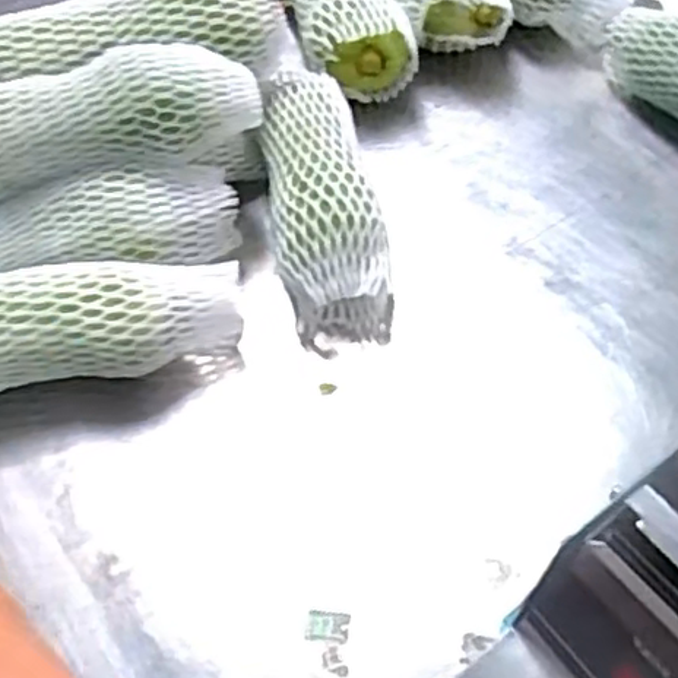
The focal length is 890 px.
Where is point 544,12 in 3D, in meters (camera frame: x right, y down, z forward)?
(0.181, -0.288, 0.757)

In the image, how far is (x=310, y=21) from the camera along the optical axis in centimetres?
72.2

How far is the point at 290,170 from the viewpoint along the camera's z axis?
632 mm

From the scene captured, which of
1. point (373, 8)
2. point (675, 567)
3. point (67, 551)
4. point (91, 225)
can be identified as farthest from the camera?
point (373, 8)

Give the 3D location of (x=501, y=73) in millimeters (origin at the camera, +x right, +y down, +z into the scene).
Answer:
(146, -238, 773)

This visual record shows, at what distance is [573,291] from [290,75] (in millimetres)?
276

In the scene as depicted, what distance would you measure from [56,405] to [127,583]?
149mm

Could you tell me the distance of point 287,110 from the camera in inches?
26.24

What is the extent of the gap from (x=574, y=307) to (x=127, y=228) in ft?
1.045

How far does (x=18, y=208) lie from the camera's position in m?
0.614

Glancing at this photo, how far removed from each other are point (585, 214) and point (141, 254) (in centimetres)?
33.1

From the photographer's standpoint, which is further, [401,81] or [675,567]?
[401,81]

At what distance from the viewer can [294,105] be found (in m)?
0.671

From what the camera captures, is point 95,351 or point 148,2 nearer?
point 95,351

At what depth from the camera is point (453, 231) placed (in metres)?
0.670

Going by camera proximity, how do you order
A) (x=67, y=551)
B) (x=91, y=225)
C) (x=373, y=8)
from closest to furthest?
1. (x=67, y=551)
2. (x=91, y=225)
3. (x=373, y=8)

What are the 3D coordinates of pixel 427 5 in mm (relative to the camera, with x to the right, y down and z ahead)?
(75, -284, 732)

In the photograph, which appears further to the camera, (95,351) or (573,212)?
(573,212)

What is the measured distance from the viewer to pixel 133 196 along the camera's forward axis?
61.7 cm

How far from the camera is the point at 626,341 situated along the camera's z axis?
0.601 meters

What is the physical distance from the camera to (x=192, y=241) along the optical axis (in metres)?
0.630

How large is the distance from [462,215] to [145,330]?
0.259m

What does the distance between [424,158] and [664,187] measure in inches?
7.59
